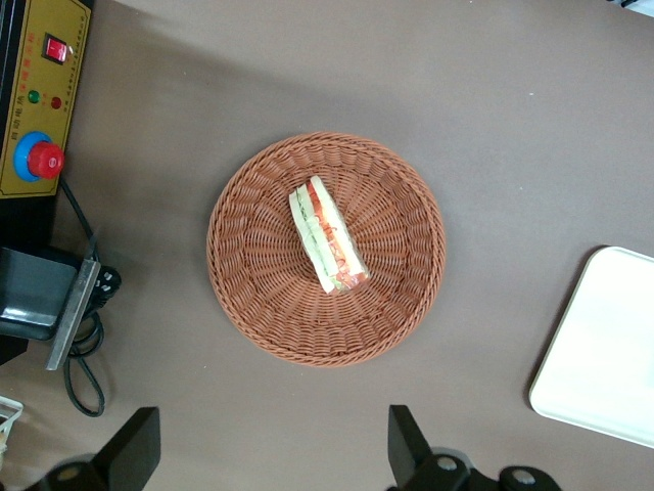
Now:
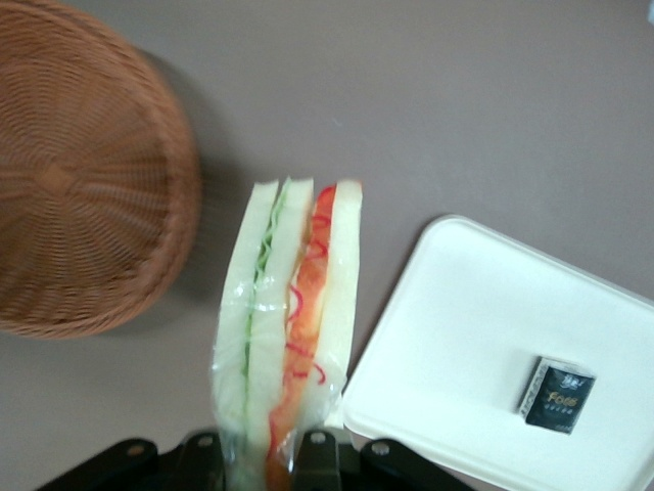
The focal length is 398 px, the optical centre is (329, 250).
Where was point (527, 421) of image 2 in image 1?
out of view
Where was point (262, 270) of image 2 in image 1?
out of view
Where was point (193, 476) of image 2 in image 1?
on the gripper
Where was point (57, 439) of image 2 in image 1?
[311, 447]
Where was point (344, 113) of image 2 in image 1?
[525, 181]
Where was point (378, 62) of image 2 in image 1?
[547, 143]
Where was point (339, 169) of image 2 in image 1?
[522, 221]
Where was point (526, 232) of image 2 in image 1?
out of view
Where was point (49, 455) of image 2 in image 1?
[305, 461]
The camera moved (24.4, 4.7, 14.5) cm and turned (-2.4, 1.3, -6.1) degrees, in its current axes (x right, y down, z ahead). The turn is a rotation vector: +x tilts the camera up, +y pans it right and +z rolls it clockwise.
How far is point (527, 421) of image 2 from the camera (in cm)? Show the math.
Same point in image 1: out of view, so can't triangulate
Estimated depth ~ 42.9 cm
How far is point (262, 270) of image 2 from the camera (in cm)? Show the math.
Same point in image 1: out of view, so can't triangulate
Estimated depth ~ 13.1 cm
